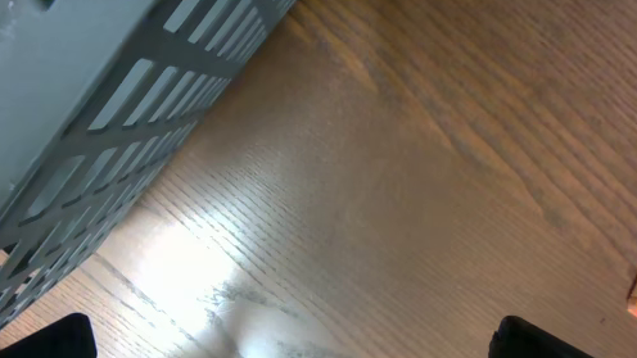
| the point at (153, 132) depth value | 18 centimeters |
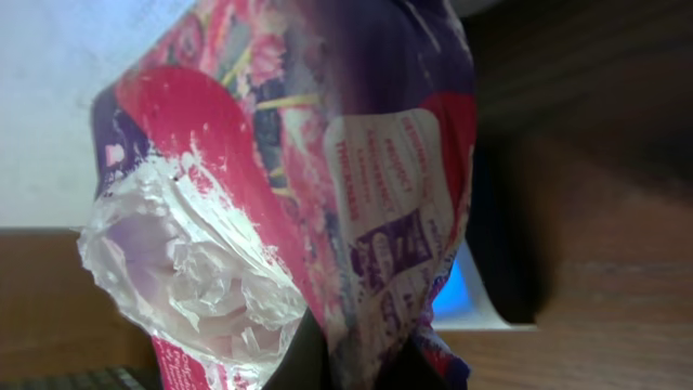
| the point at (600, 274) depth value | 14 centimeters |
